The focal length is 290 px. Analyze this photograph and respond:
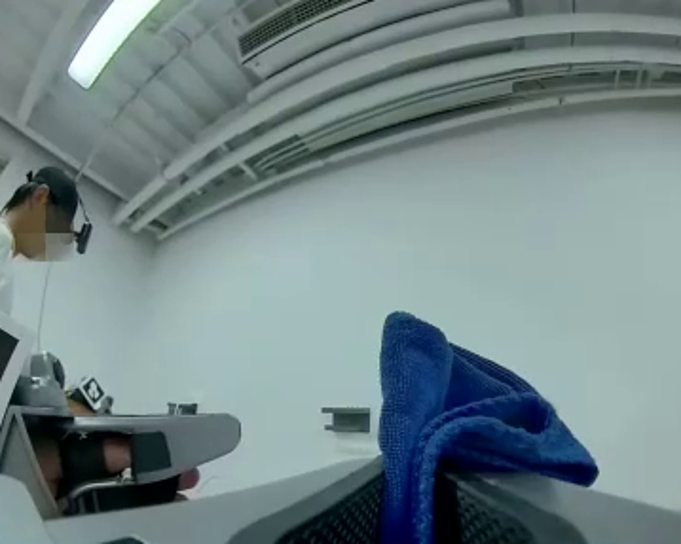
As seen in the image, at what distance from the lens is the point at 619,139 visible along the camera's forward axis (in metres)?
1.008

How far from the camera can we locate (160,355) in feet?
7.035

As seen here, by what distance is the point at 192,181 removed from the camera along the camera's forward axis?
215.0 cm

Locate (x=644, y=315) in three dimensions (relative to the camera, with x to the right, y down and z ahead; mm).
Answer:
(1103, 124, 675)

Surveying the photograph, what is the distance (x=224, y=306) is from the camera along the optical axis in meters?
1.905

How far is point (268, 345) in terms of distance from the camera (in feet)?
5.078

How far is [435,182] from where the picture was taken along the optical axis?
4.785 feet

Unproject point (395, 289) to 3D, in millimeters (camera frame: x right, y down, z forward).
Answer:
(248, 76, 1286)

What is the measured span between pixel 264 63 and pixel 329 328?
152.1 cm

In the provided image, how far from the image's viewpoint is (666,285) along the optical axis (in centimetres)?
65.9

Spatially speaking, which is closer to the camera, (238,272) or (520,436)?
(520,436)

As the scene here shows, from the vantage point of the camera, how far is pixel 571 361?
766 mm

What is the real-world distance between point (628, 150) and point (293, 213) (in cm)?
199.9

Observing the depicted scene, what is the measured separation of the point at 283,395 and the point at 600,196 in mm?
1795

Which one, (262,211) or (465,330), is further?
(262,211)

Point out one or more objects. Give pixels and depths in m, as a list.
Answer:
- cloth (431,452): 0.080 m

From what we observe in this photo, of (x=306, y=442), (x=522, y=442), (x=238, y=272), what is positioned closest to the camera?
(x=522, y=442)

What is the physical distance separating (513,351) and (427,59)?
149.4 centimetres
